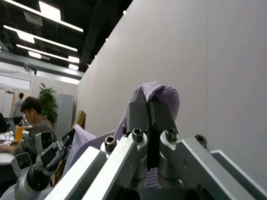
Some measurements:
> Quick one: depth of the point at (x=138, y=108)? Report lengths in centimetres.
12
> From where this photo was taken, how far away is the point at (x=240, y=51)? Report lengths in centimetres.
51
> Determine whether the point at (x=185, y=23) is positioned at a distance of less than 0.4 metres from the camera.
nope
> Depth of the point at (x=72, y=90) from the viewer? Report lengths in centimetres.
580
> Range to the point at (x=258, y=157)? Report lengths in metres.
0.43
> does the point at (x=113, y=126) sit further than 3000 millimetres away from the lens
nope
